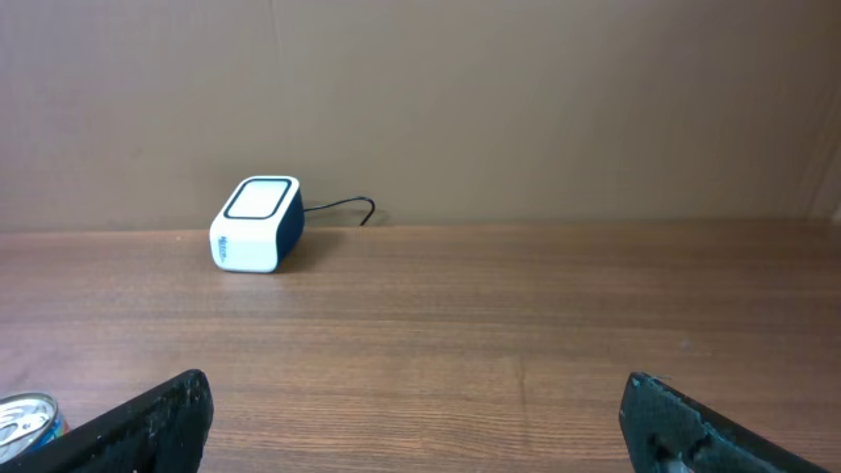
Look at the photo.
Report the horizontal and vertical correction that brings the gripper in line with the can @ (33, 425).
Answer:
26.3 cm to the left, then 16.7 cm down.
